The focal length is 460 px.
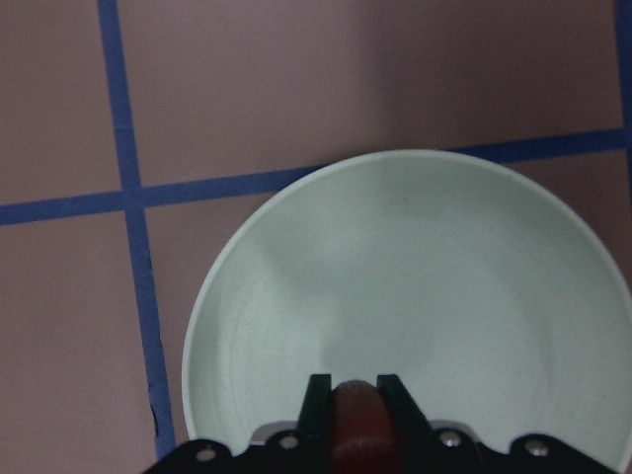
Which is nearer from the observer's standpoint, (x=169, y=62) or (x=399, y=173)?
(x=399, y=173)

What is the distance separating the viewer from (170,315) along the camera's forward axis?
0.230m

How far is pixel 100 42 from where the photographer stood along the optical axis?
22.6 cm

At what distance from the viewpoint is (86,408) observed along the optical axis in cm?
23.3

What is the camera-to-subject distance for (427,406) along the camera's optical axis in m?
0.224

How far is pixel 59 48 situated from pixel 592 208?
0.898 feet

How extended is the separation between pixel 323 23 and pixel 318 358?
0.539ft

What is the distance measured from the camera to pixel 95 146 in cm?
22.8

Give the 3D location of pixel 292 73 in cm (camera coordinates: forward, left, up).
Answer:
(22.4, 1.3, 8.0)

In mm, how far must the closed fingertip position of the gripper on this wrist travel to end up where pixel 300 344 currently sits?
68

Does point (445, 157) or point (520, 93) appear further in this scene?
point (520, 93)

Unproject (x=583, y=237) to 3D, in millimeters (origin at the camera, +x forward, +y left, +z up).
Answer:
(196, -113, -1)

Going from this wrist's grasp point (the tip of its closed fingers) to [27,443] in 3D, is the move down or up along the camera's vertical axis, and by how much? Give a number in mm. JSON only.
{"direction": "down", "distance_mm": 49}

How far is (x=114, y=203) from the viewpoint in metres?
0.229

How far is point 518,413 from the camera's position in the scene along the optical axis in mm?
223

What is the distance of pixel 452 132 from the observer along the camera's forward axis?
0.730 feet

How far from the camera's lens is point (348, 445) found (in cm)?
12.0

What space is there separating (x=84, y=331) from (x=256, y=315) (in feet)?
0.294

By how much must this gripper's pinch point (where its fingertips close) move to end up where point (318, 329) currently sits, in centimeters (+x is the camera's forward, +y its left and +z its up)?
(6.4, 1.3, 1.3)

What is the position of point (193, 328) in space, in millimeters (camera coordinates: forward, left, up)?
(203, 57, -41)

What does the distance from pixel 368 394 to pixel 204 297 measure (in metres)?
0.091

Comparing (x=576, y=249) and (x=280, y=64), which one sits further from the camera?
(x=280, y=64)

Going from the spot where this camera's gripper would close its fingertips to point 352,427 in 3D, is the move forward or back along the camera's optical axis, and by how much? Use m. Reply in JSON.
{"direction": "back", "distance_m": 0.035}

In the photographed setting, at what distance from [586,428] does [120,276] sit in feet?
0.769

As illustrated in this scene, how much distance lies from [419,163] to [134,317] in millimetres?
158
